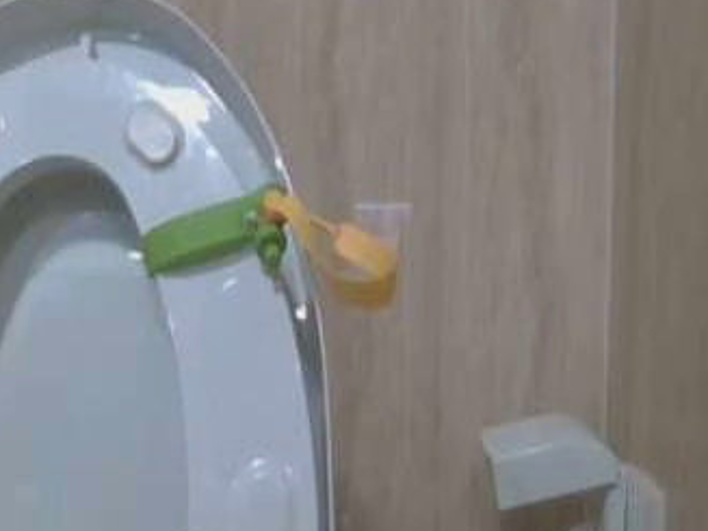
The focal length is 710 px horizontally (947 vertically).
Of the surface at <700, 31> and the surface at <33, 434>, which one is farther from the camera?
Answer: The surface at <700, 31>.
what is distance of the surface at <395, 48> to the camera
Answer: ~73.7 centimetres.
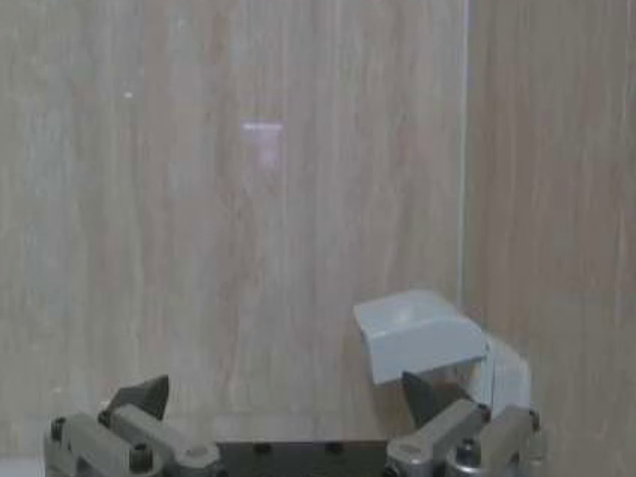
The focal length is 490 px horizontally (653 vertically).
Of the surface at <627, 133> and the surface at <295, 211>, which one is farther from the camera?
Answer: The surface at <295, 211>.
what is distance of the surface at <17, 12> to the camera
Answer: ~50.7 centimetres.
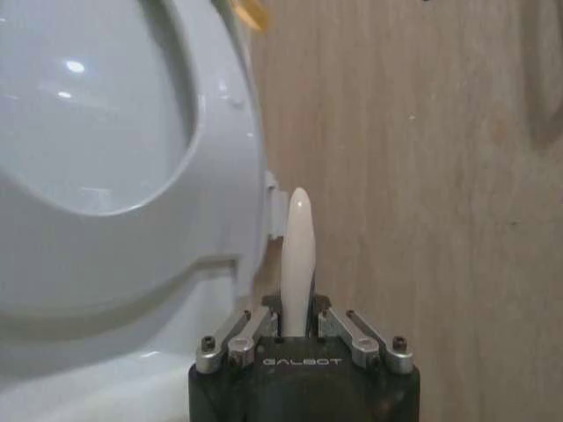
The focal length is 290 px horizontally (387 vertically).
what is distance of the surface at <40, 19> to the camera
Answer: ~28.4 centimetres.
